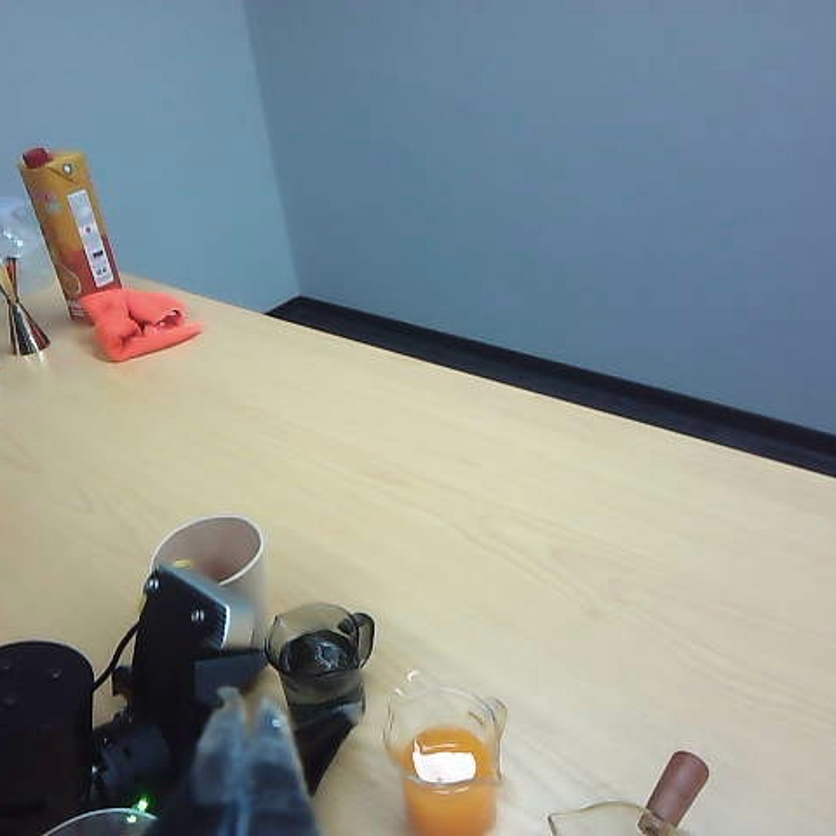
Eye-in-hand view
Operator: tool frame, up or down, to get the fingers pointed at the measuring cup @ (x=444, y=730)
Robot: down
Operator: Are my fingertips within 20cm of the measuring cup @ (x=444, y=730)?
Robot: no
